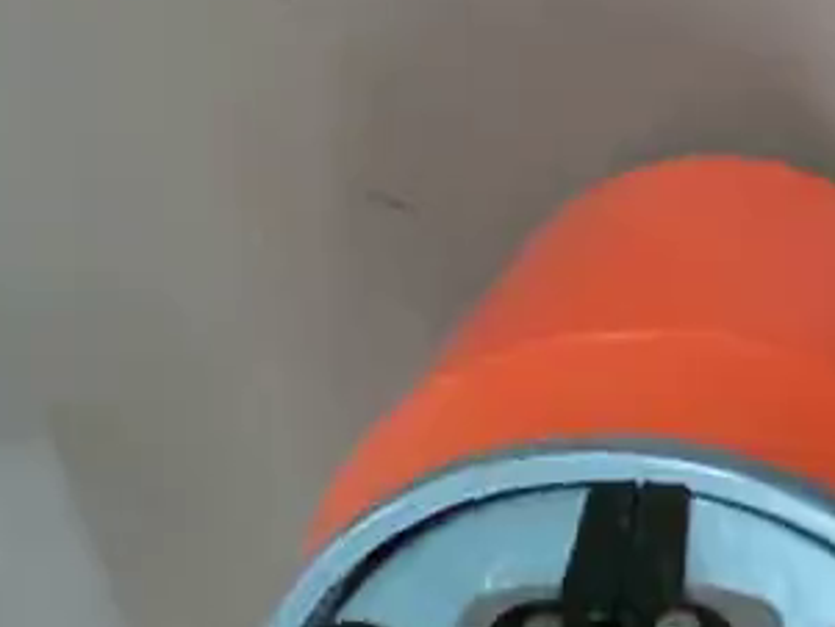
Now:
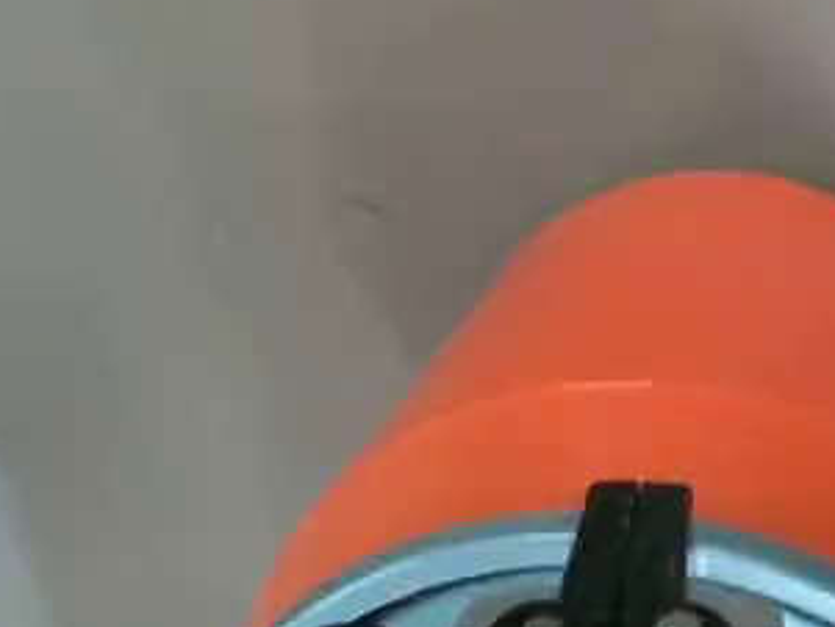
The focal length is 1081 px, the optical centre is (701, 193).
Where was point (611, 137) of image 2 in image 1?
[616, 131]
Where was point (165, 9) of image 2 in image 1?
[202, 27]
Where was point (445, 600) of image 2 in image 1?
[465, 523]
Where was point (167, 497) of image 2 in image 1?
[216, 481]
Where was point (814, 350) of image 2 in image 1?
[792, 310]
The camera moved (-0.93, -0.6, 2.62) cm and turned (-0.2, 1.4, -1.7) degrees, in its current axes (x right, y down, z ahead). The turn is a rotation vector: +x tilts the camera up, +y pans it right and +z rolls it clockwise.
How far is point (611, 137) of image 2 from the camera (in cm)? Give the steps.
Same point in image 1: (616, 131)
Lens distortion: small
Corrected for the turn = (616, 131) rotated by (0.2, -1.4, 1.7) degrees = (591, 124)
Parallax in x = 591 − 611 = -20 px
Pixels from centre = 591 − 701 = -110 px
Depth = (focal length × move right − pixels from centre × move ahead) / parallax = (1081 × (-0.93) − (-110) × 2.62) / (-20) = (-1005.33 − (-288.2)) / (-20) = -717.13 / (-20) = 35.9 cm
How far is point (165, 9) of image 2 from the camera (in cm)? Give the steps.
Same point in image 1: (202, 27)
Lens distortion: small
Corrected for the turn = (202, 27) rotated by (0.2, -1.4, 1.7) degrees = (175, 6)
Parallax in x = 175 − 165 = 10 px
Pixels from centre = 175 − 701 = -526 px
Depth = (focal length × move right − pixels from centre × move ahead) / parallax = (1081 × (-0.93) − (-526) × 2.62) / 10 = (-1005.33 − (-1378.12)) / 10 = 372.79 / 10 = 37.3 cm
